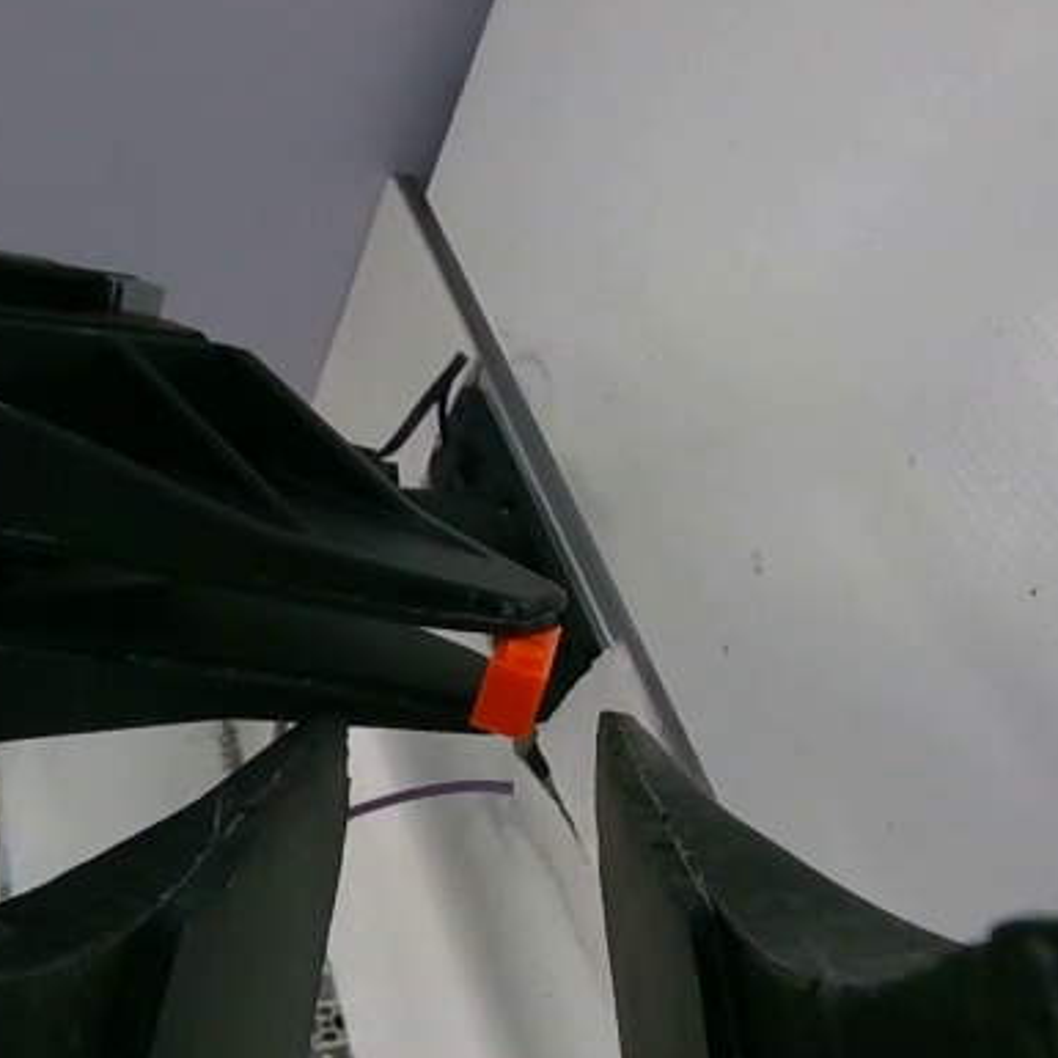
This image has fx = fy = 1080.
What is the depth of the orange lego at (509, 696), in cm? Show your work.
Real size ≈ 1.5 cm
Endpoints: (496, 736), (530, 634)
Apparent size = √((530 − 496)² + (736 − 634)²) = 108 px
Depth = focal length × real size ÷ apparent size = 1080 × 1.5 ÷ 108 = 15.0 cm
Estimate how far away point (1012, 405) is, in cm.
33.0
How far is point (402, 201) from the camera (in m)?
0.72
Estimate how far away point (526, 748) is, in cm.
60.0
